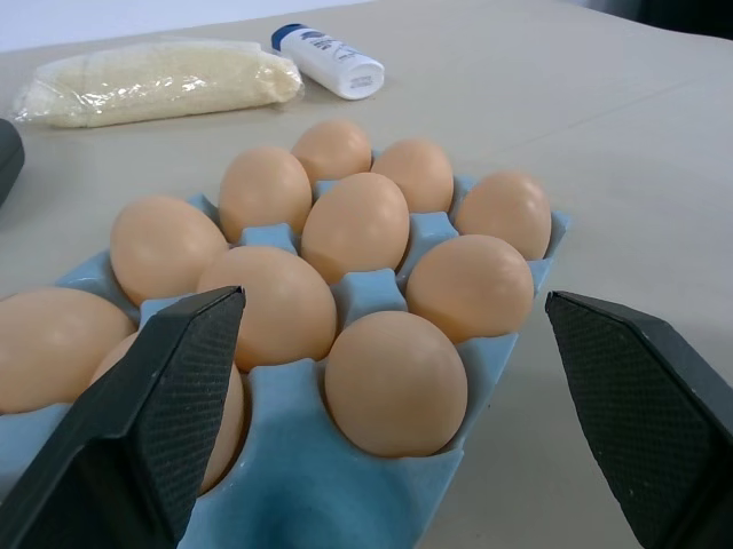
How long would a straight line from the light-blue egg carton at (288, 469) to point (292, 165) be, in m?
0.129m.
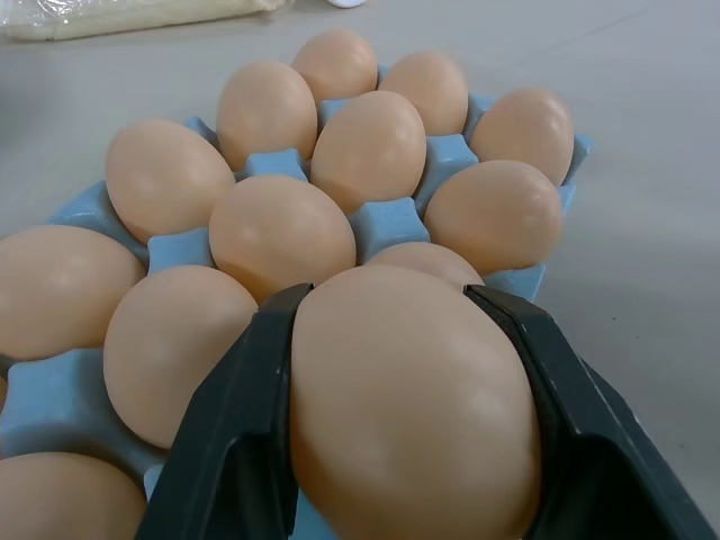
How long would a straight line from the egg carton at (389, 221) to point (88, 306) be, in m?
0.090m.
